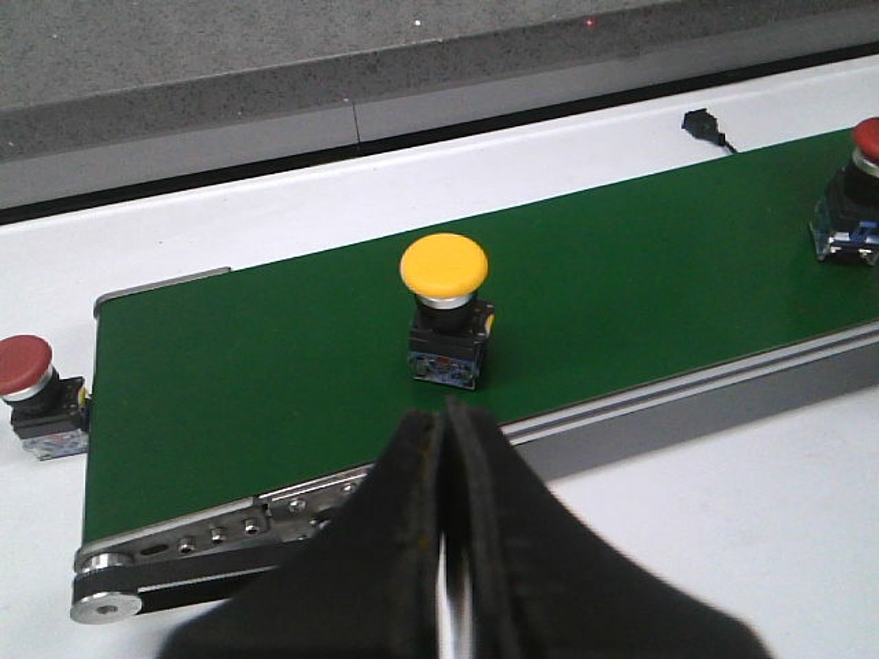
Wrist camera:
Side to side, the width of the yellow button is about 0.037 meters.
